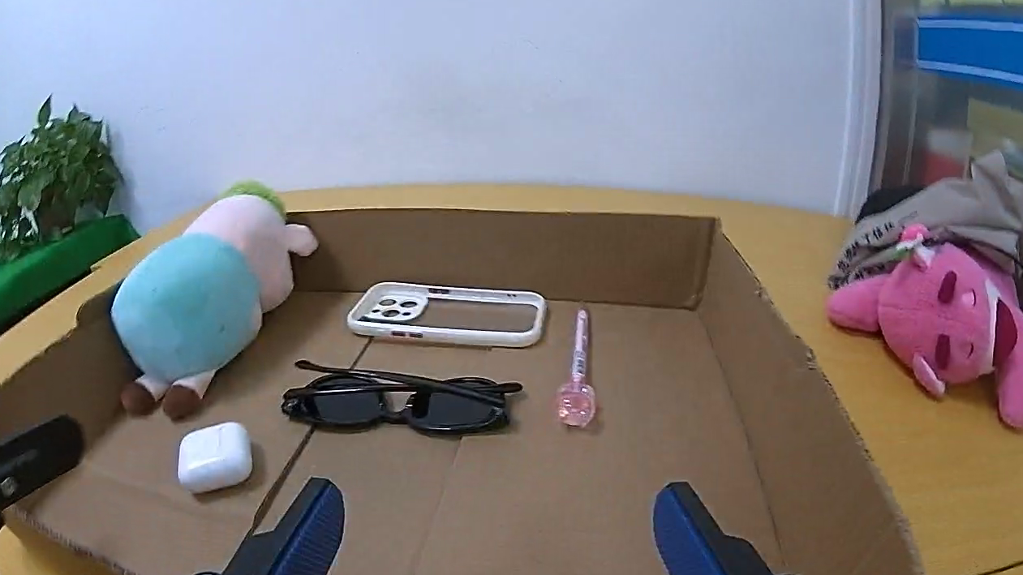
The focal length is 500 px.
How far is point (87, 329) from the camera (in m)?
0.259
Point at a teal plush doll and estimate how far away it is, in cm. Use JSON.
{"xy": [190, 309], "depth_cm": 27.5}
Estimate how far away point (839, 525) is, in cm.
14.9
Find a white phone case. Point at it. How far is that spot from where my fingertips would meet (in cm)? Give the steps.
Where the fingertips would meet: pixel (501, 487), depth ~ 12.9 cm
White phone case: pixel (393, 309), depth ~ 40.3 cm
Ahead = object depth - fingertip depth = 40.3 - 12.9 = 27.4 cm
Right of the fingertips ~ -8.7 cm
Down from the fingertips ~ -7.0 cm
Total distance = sqrt(ahead**2 + right**2 + down**2) = sqrt(27.4**2 + (-8.7)**2 + (-7.0)**2) = 29.6 cm
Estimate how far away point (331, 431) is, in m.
0.279
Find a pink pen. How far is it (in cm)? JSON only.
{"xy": [577, 404], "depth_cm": 27.8}
